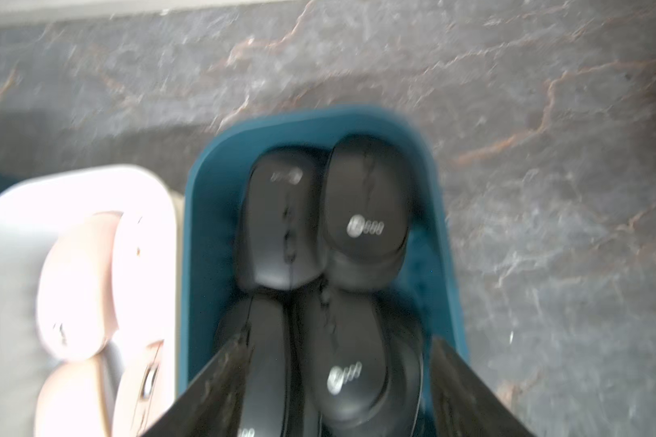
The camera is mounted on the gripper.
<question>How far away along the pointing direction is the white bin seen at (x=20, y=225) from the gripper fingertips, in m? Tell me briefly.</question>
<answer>Approx. 0.111 m.</answer>
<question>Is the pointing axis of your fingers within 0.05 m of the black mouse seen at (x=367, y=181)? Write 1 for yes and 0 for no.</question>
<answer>1</answer>
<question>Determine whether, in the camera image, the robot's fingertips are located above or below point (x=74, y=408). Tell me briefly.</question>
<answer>The robot's fingertips appear above point (x=74, y=408) in the camera image.</answer>
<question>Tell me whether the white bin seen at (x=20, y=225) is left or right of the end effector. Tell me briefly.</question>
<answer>I'd say left.</answer>
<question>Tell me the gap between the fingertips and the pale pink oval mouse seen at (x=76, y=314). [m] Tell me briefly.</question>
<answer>I'd put it at 0.227 m.</answer>
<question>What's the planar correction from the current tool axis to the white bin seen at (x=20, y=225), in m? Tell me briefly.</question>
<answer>Move the gripper 0.247 m left and 0.025 m down.</answer>
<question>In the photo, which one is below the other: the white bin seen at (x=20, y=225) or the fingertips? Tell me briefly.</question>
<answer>In the photo, the fingertips are below the white bin seen at (x=20, y=225).</answer>
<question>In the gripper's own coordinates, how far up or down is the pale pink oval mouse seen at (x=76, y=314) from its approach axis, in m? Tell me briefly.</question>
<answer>The gripper should go 0.078 m down.</answer>
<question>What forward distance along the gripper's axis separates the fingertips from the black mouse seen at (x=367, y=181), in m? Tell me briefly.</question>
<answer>Around 0.097 m forward.</answer>
